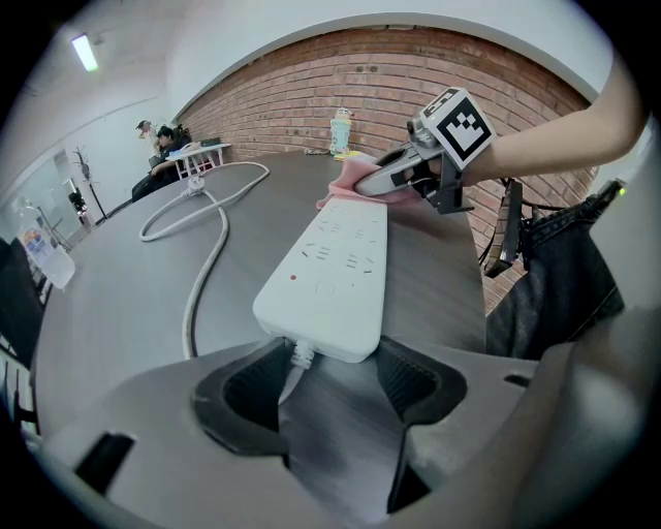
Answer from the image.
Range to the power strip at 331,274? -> 0.117 m.
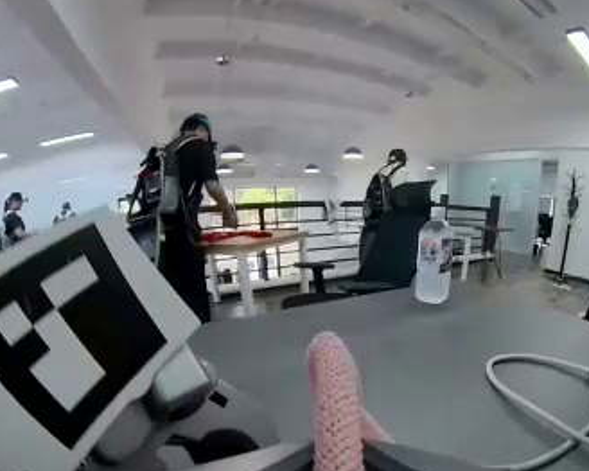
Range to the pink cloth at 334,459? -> 0.064 m.
